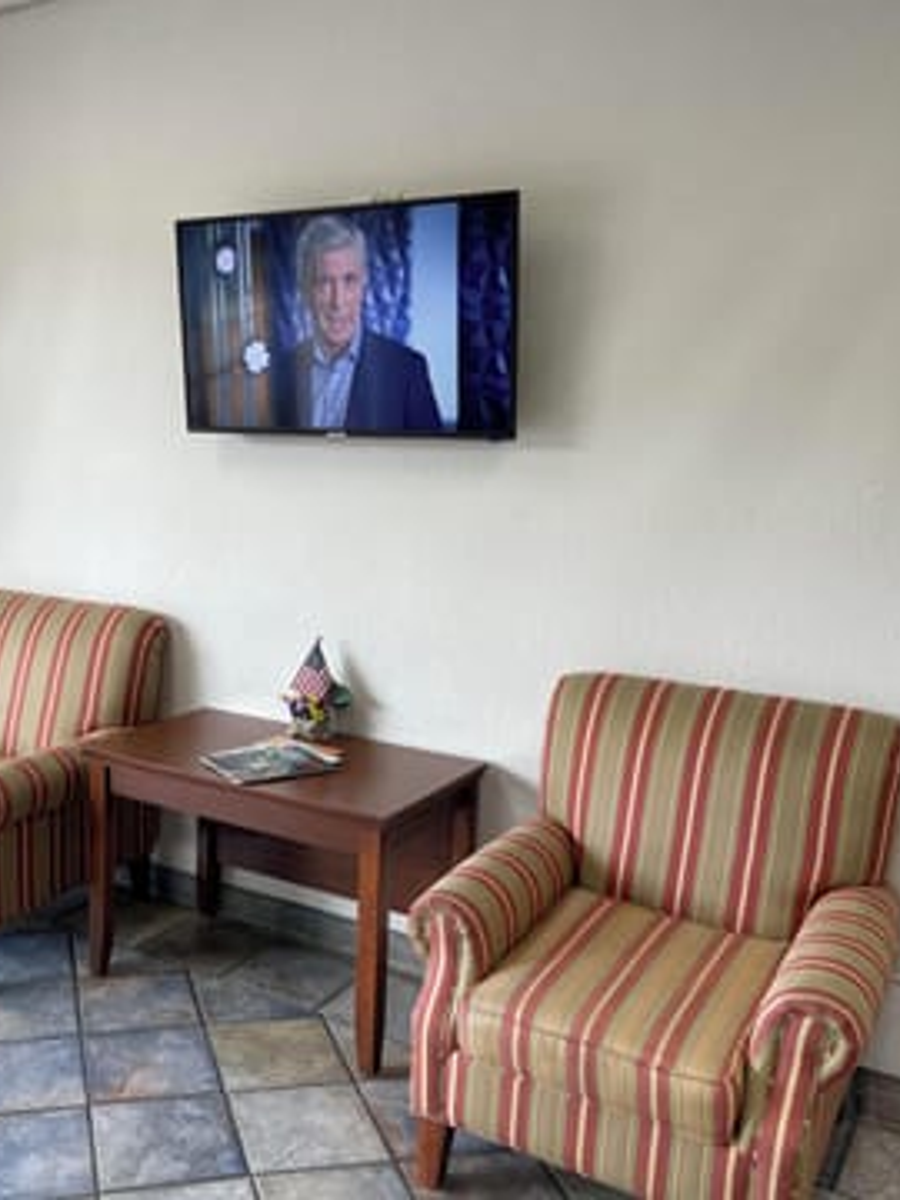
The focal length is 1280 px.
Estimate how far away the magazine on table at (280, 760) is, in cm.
315.2
